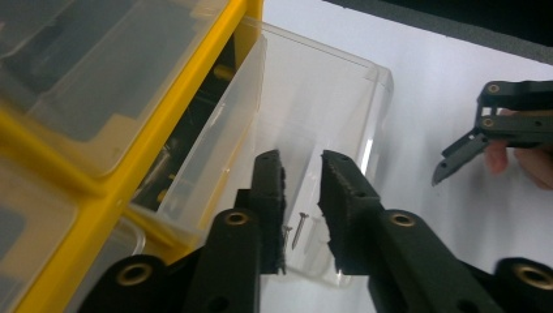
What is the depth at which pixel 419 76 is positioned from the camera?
30.2 centimetres

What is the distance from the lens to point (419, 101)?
0.940 feet

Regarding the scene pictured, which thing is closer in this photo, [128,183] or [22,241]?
[22,241]

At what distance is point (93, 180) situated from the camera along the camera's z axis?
0.277 feet

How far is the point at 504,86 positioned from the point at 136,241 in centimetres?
21.9

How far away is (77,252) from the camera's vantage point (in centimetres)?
8.5

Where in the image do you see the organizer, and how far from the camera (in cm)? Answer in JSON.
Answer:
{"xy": [162, 131], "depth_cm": 11.0}

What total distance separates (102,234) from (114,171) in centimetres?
2.1

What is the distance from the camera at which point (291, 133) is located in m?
0.246

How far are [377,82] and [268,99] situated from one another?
0.307ft

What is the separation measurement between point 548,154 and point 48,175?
28.4 cm

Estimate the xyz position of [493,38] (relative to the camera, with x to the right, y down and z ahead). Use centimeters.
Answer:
(96.8, -52.8, 125.3)

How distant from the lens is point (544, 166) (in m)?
0.203

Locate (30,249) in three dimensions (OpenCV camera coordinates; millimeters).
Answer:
(-66, 25, 75)

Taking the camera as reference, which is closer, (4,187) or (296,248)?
(4,187)

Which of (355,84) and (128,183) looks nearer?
(128,183)

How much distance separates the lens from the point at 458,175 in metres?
0.252

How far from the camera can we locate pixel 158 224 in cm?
12.4
